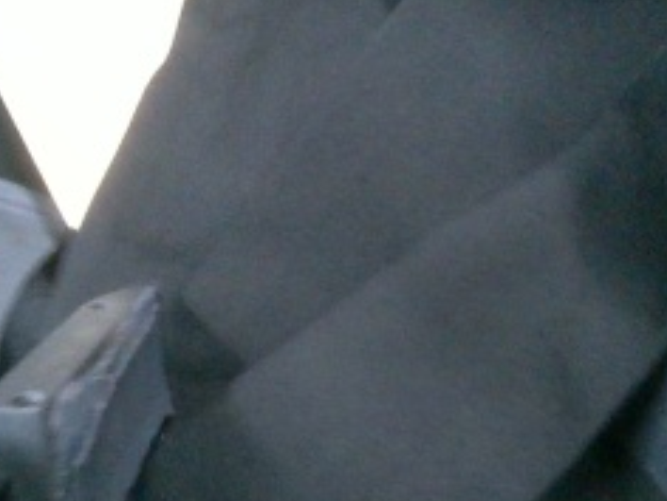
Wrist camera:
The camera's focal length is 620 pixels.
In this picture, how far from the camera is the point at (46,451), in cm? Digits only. 6.4
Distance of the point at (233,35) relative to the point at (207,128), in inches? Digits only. 1.4
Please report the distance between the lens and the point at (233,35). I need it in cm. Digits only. 21.1
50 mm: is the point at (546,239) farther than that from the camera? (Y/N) Y
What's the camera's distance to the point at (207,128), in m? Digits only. 0.198
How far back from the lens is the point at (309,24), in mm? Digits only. 208
